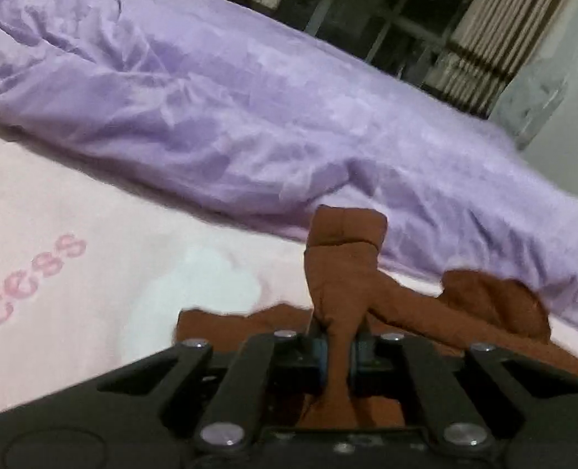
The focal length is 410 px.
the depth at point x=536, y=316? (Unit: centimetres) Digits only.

37.1

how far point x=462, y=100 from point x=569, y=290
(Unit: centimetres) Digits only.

216.5

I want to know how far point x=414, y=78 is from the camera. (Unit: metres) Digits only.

2.597

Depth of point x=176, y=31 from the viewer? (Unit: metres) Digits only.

0.601

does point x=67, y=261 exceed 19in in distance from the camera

nope

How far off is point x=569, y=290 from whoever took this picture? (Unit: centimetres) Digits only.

54.0

